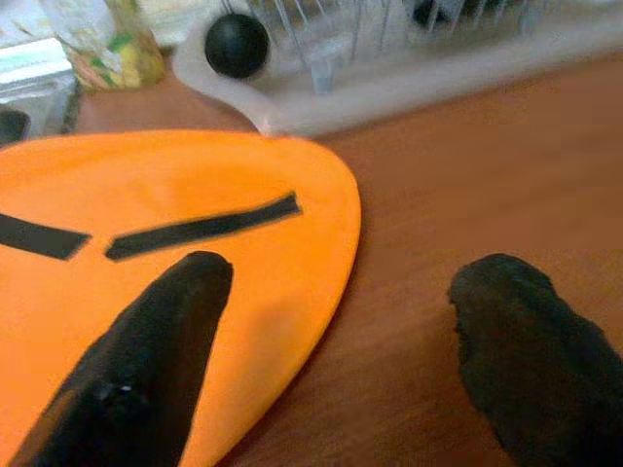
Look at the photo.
How far is the surface at (383, 252) from where the picture was taken? No need to be exact.

About 7 inches

How far is the surface at (499, 154) located from the surface at (255, 429)? No need to be exact.

About 7 inches

Tell me the distance between the camera and the surface at (106, 172). No need to be exact.

About 9 inches

Quick check: how far is the surface at (77, 96) from the surface at (106, 172)? No need to be exact.

About 8 inches

Let me know whether the surface at (255, 429) is farther from the camera than 7 inches. (Y/N)

N

Can you tell if the surface at (479, 202) is closer to the camera than the surface at (202, 166)? (Y/N)

Y

The surface at (499, 154) or the surface at (77, 96): which one is nearer the camera?

The surface at (499, 154)

Based on this photo, what's the distance between the surface at (479, 202) and the surface at (383, 252)? No need to be exact.

About 2 inches

